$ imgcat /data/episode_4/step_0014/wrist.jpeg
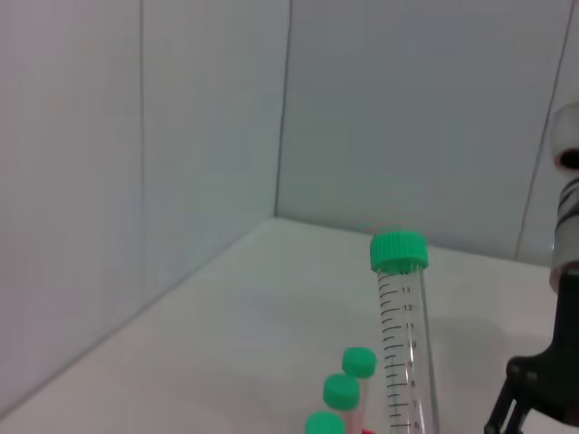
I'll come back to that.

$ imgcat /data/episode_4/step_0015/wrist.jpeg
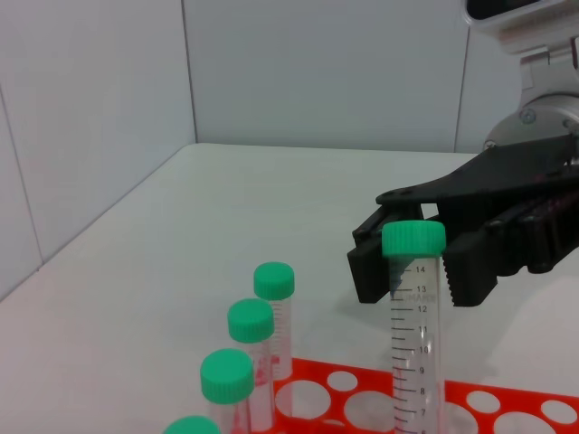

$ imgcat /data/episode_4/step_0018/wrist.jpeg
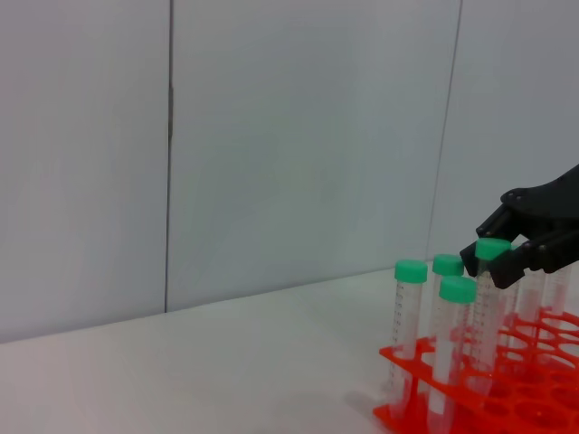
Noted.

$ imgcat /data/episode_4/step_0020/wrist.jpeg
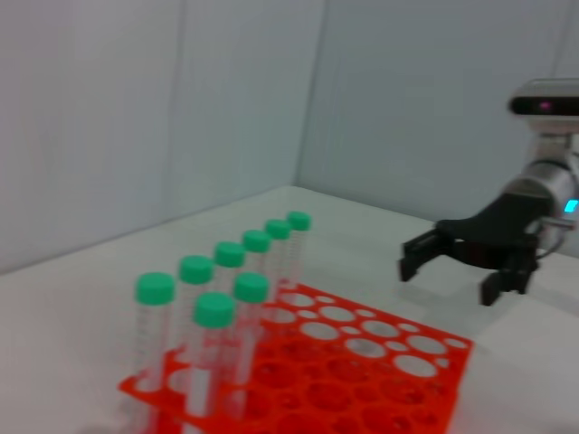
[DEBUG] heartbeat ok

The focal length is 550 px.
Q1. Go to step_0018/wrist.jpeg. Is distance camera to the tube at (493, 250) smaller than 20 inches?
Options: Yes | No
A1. Yes

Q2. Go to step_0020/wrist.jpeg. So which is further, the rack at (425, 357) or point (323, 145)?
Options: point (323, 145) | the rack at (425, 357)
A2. point (323, 145)

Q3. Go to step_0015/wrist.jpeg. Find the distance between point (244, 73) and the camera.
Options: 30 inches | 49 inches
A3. 30 inches

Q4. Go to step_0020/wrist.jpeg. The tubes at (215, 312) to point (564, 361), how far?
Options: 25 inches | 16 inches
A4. 16 inches

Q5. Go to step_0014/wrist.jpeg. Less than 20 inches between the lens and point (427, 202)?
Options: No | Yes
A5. No

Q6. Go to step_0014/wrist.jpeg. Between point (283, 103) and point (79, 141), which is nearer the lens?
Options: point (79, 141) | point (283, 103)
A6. point (79, 141)

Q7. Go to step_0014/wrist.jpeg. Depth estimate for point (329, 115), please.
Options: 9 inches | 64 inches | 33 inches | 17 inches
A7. 33 inches

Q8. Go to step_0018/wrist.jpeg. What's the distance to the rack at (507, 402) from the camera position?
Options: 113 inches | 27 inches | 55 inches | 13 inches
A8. 13 inches

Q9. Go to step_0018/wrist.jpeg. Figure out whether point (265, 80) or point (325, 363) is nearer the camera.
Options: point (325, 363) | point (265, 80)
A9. point (325, 363)

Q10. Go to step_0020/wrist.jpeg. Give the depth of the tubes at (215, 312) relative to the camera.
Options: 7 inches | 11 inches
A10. 11 inches

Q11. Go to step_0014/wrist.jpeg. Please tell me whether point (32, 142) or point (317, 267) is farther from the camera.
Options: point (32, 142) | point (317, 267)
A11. point (317, 267)

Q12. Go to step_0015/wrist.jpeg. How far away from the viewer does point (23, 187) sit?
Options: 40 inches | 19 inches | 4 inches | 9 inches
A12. 19 inches

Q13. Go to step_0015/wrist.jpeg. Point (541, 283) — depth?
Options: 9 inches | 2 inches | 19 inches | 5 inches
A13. 19 inches

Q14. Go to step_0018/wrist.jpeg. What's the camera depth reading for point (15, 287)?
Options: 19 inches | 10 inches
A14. 19 inches

